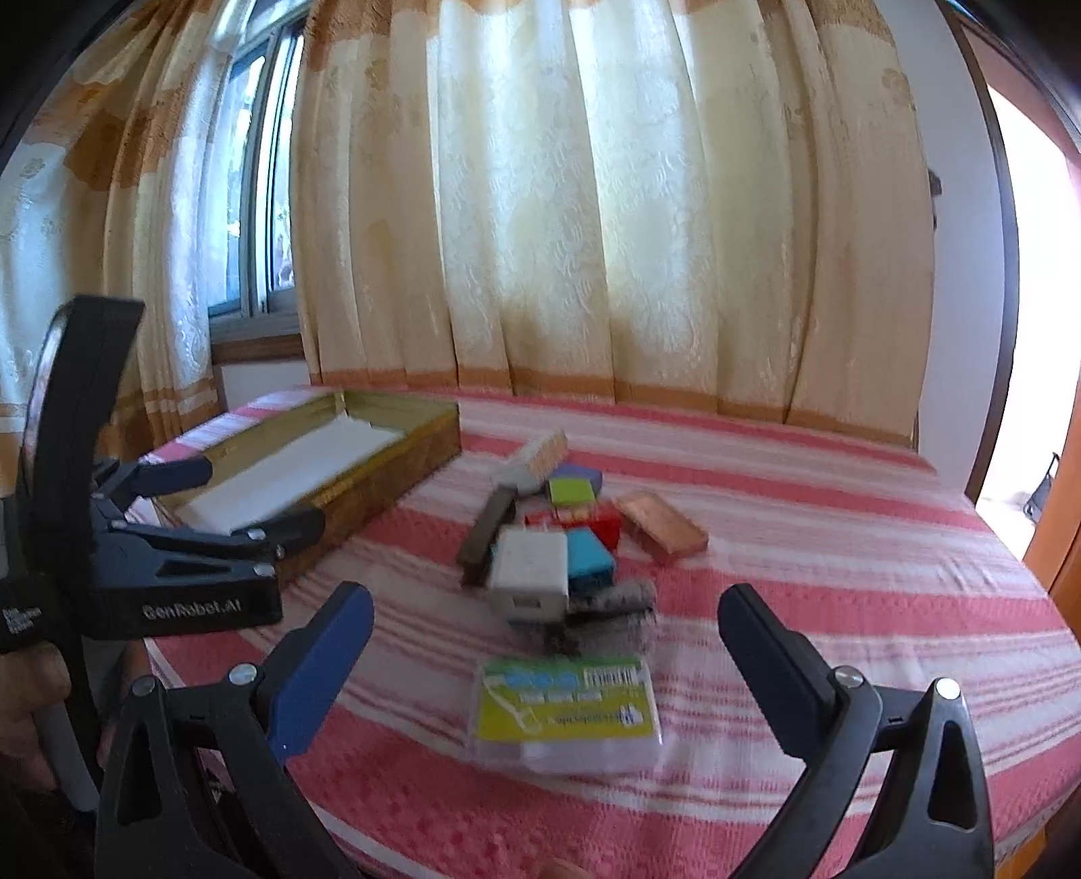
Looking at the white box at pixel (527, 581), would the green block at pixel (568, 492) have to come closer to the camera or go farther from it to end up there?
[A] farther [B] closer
[B]
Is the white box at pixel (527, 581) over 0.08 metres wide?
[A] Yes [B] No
[B]
